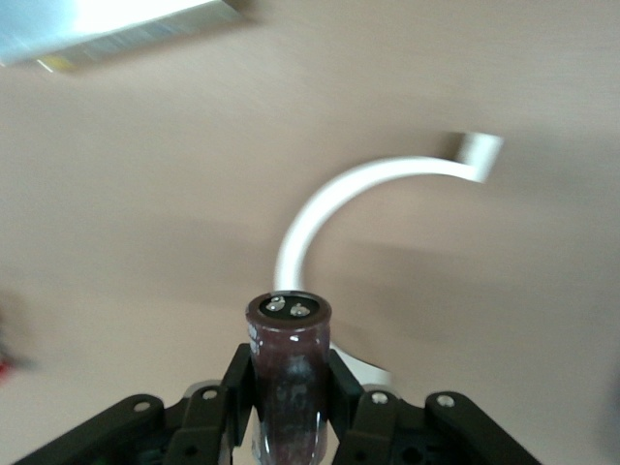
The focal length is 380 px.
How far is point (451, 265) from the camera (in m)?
0.241
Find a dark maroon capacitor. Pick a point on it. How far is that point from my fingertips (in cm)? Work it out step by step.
Where the fingertips would meet: pixel (289, 378), depth ~ 16.4 cm
Dark maroon capacitor: pixel (287, 320), depth ~ 12.7 cm
Ahead = object depth - fingertip depth = 12.7 - 16.4 = -3.7 cm
Right of the fingertips ~ 0.2 cm
Down from the fingertips ~ -3.4 cm
Straight-line distance = sqrt(ahead**2 + right**2 + down**2) = sqrt((-3.7)**2 + 0.2**2 + (-3.4)**2) = 5.0 cm
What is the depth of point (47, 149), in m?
0.252
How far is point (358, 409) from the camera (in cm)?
10.9
